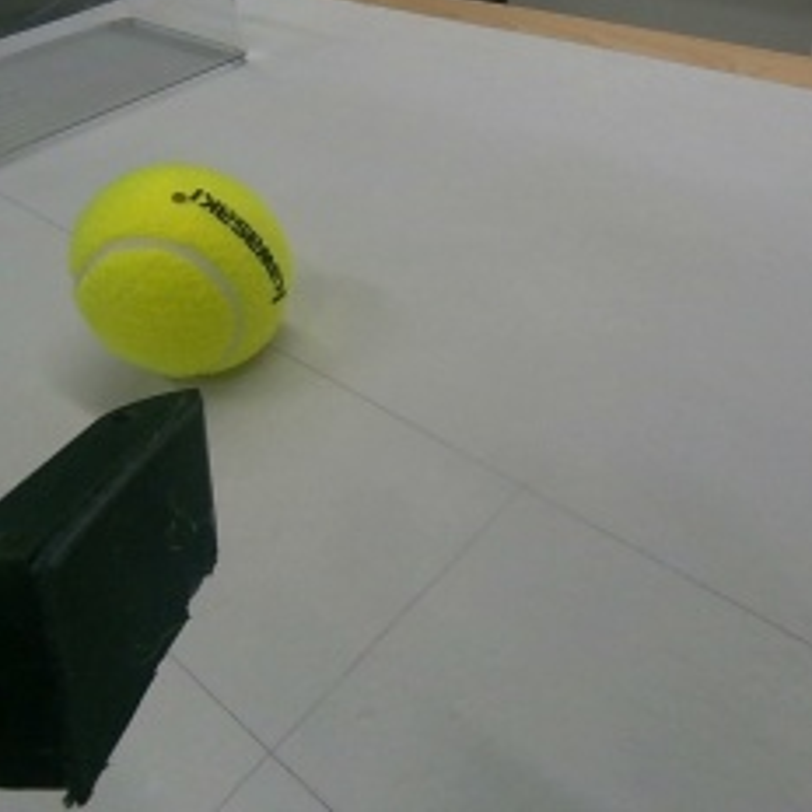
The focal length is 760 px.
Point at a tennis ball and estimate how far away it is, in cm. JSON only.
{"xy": [176, 260], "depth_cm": 21.4}
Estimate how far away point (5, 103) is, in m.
0.452
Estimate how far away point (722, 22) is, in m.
1.753
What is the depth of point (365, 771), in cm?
16.0
